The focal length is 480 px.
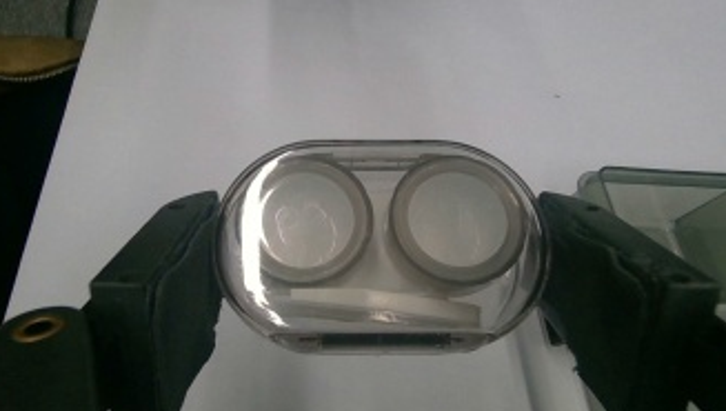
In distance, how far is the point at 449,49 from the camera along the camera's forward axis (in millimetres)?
241

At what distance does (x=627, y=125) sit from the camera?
0.245 meters

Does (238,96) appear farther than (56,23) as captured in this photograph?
No

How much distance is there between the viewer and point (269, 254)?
3.36 inches

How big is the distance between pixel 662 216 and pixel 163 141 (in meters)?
0.205

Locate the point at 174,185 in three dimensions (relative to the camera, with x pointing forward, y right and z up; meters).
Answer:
(0.176, -0.071, 0.007)

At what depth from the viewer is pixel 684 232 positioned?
0.674ft

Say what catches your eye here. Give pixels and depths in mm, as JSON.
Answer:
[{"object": "case", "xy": [380, 243], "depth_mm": 89}, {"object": "organizer box", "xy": [709, 216], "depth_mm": 195}]

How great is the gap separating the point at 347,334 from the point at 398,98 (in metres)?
0.152

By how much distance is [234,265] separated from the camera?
86 millimetres

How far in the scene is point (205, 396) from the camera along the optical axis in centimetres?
14.7

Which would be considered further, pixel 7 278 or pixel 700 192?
pixel 7 278

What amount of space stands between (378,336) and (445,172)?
0.032m

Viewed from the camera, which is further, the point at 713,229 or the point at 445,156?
the point at 713,229

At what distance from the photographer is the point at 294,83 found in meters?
0.210

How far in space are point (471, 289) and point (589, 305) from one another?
19 mm

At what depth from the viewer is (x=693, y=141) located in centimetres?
25.0

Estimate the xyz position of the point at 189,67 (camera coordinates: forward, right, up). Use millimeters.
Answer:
(202, -75, 59)
